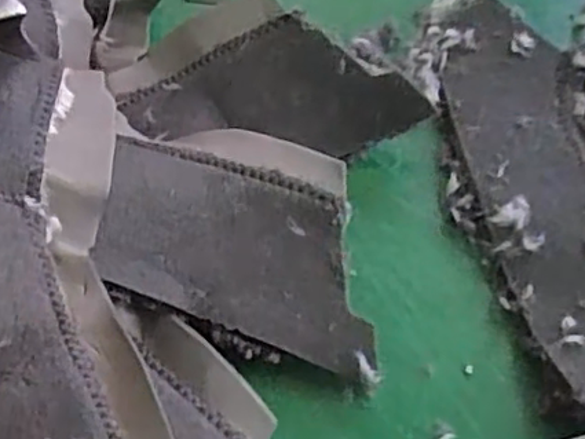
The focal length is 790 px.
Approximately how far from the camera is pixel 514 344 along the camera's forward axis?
500 millimetres

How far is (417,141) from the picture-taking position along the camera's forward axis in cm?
56.9

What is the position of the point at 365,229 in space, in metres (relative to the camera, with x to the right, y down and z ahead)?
(0.046, 0.007, 0.535)

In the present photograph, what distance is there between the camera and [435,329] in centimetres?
50.8

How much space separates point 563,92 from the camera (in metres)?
0.575

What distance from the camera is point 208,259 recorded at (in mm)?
470

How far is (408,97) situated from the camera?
53.8 centimetres

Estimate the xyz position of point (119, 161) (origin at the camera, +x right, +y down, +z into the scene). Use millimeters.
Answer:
(-106, -35, 472)

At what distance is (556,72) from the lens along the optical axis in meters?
0.581

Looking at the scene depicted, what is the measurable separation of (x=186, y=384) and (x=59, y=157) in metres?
0.150

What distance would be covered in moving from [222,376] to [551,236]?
227 mm

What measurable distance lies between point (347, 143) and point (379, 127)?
0.076 feet

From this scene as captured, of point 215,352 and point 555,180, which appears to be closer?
point 215,352

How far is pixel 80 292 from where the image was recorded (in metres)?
0.420

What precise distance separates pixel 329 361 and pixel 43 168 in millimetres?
200

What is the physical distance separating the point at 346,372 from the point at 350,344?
1.6 cm

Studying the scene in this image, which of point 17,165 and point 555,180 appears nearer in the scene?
point 17,165

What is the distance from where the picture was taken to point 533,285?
50.5 centimetres

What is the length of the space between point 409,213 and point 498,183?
0.059 metres

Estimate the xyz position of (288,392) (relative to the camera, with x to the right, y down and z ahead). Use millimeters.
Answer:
(-3, 104, 472)
